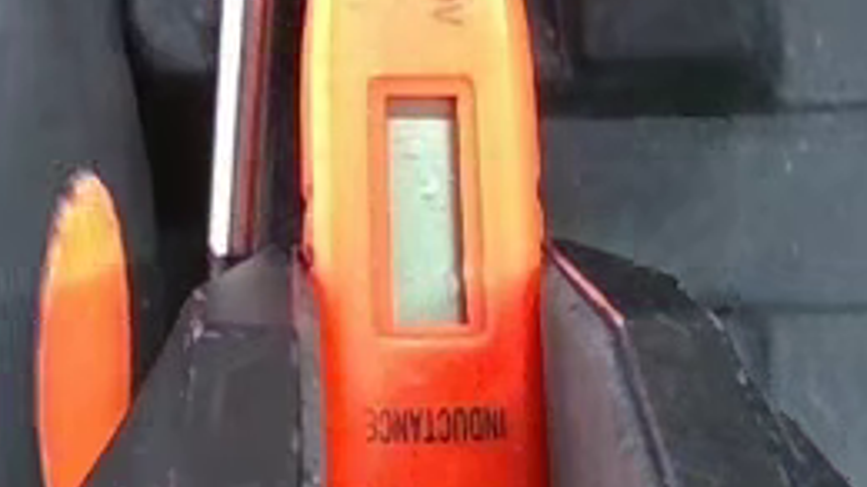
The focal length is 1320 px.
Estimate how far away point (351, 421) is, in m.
0.089
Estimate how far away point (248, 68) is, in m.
0.114
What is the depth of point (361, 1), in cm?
9.7
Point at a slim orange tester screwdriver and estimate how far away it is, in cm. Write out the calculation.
Pixel: (415, 48)
Edges: (300, 160), (537, 150)
Size in pixels = √((537 − 300)² + (160 − 150)²) = 237 px
Physical size ≈ 1.7 cm
Distance = focal length × physical size / size in pixels = 1320 × 1.7 / 237 = 9.5 cm
